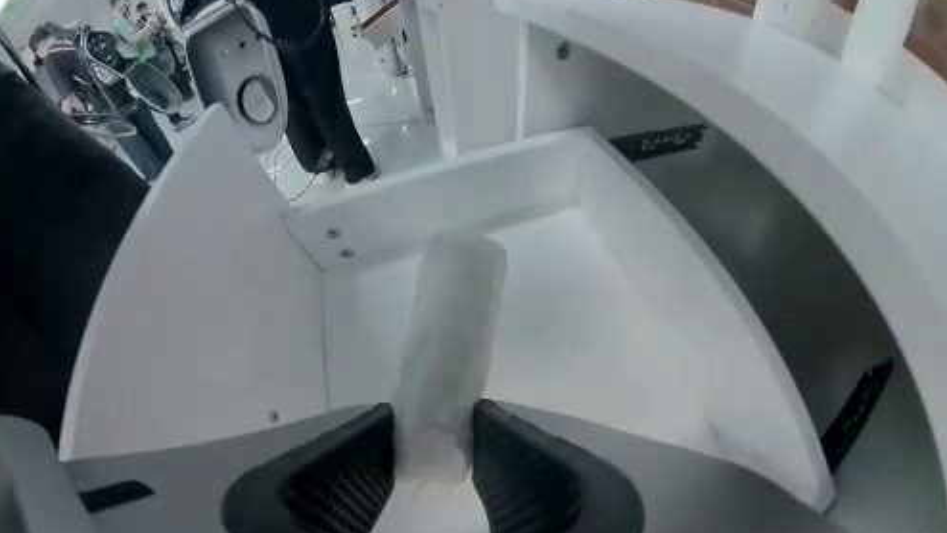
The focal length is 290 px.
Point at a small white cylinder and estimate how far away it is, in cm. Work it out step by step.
Location: (453, 319)
Edge pixels: (404, 352), (489, 368)
Size in pixels = √((489 − 404)² + (368 − 352)²) = 86 px
Actual size ≈ 3.1 cm
Depth = focal length × actual size / size in pixels = 290 × 3.1 / 86 = 10.5 cm
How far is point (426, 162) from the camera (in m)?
1.29
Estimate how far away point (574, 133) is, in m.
0.24
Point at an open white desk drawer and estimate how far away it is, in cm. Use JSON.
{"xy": [597, 290], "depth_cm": 23.2}
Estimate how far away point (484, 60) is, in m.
0.69
